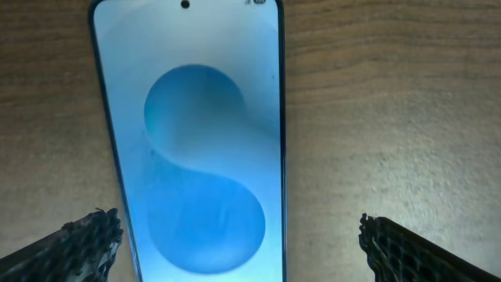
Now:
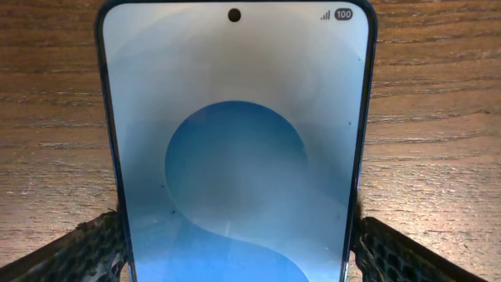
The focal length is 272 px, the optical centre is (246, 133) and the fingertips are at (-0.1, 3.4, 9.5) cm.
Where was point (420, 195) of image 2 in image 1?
[339, 127]
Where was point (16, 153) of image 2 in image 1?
[35, 124]
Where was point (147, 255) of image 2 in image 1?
[137, 185]
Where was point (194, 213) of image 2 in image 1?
[168, 151]
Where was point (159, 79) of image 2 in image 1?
[136, 54]
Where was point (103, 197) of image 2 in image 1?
[101, 154]
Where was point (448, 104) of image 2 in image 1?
[348, 56]
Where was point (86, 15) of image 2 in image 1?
[79, 15]
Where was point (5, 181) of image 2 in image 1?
[28, 147]
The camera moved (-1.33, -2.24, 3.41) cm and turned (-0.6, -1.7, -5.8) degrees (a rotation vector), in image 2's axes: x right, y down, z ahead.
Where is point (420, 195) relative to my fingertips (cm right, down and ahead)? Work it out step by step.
Match in image 1: (339, 127)
Lens distortion: small
Without the rotation = (339, 127) rotated by (0.6, 1.7, 5.8) degrees = (348, 134)
Parallax in x = 348 - 420 = -72 px
Pixels from centre = 348 - 246 = 102 px
Depth = (focal length · move right - pixels from centre · move ahead) / parallax = (272 · (-1.33) - 102 · 3.41) / (-72) = (-361.76 - 347.82) / (-72) = -709.58 / (-72) = 9.9 cm
Right of the camera = (x - centre x) · depth / focal length = (420 - 246) · 9.9 / 272 = 6.3 cm
Down from the camera = (y - centre y) · depth / focal length = (195 - 133) · 9.9 / 272 = 2.3 cm
From the fingertips = (right, down, depth) - fingertips = (6.3, 2.3, 9.9) - (-0.1, 3.4, 9.5) = (6.4, -1.1, 0.4) cm
Between the fingers? no
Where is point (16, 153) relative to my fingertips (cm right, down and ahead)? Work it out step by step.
Match in image 1: (35, 124)
Lens distortion: small
Without the rotation = (35, 124) rotated by (0.6, 1.7, 5.8) degrees = (50, 101)
Parallax in y = 101 - 153 = -52 px
Pixels from centre = 101 - 133 = -32 px
Depth = (focal length · move down - pixels from centre · move ahead) / parallax = (272 · (-2.24) - (-32) · 3.41) / (-52) = (-609.28 - (-109.12)) / (-52) = -500.16 / (-52) = 9.6 cm
Right of the camera ≈ -8.3 cm
Down from the camera ≈ 0.7 cm
From the fingertips = (right, down, depth) - fingertips = (-8.3, 0.7, 9.6) - (-0.1, 3.4, 9.5) = (-8.2, -2.7, 0.1) cm
Between the fingers? no
